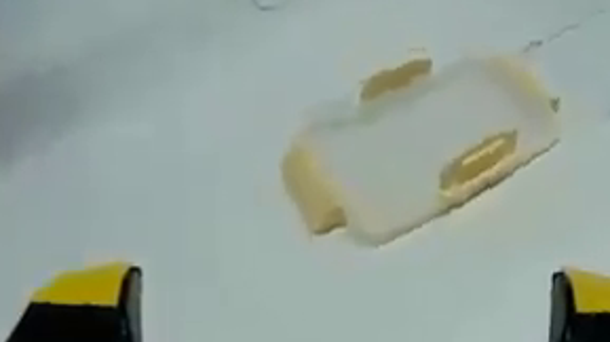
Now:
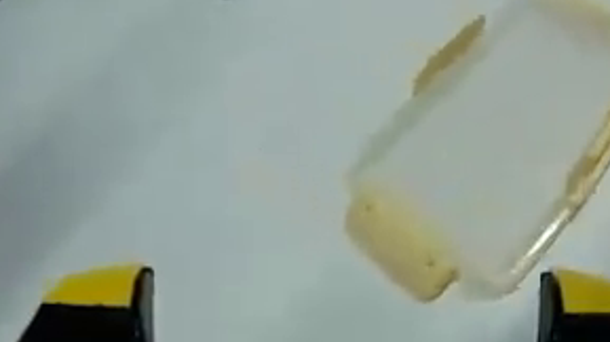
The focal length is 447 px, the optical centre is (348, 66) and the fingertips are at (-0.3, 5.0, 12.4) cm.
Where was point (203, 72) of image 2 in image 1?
[223, 52]
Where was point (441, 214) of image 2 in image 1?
[350, 181]
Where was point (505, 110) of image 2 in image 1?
[425, 128]
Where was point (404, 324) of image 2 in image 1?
[295, 244]
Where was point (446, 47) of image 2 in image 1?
[392, 71]
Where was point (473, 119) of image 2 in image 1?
[399, 128]
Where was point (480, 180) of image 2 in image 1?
[387, 167]
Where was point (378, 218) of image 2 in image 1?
[305, 170]
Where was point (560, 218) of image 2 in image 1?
[435, 207]
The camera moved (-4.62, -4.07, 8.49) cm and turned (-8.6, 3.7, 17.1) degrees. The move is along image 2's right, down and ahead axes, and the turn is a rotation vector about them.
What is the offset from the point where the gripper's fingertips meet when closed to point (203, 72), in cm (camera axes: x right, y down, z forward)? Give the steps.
Same point in image 1: (223, 52)
Lens distortion: small
With the camera's turn undone = (223, 52) rotated by (8.6, -3.7, -17.1) degrees = (182, 27)
Shift in y = 27 - 72 = -45 px
Pixels from centre = 27 - 66 = -39 px
Depth = (focal length * move down - pixels from centre * move ahead) / shift = (447 * (-4.07) - (-39) * 8.49) / (-45) = (-1819.29 - (-331.11)) / (-45) = -1488.18 / (-45) = 33.1 cm
Right of the camera: about -11.1 cm
Down from the camera: about 0.5 cm
From the fingertips = (right, down, depth) - fingertips = (-11.1, 0.5, 33.1) - (-0.3, 5.0, 12.4) = (-10.8, -4.5, 20.7) cm
Between the fingers? no
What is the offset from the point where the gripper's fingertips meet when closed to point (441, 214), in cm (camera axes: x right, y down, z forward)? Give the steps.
Same point in image 1: (350, 181)
Lens distortion: small
With the camera's turn undone = (350, 181) rotated by (8.6, -3.7, -17.1) degrees = (345, 111)
Shift in y = 111 - 214 = -103 px
Pixels from centre = 111 - 66 = 45 px
Depth = (focal length * move down - pixels from centre * move ahead) / shift = (447 * (-4.07) - 45 * 8.49) / (-103) = (-1819.29 - 382.05) / (-103) = -2201.34 / (-103) = 21.4 cm
Right of the camera: about 4.7 cm
Down from the camera: about 7.5 cm
From the fingertips = (right, down, depth) - fingertips = (4.7, 7.5, 21.4) - (-0.3, 5.0, 12.4) = (5.0, 2.5, 9.0) cm
Between the fingers? no
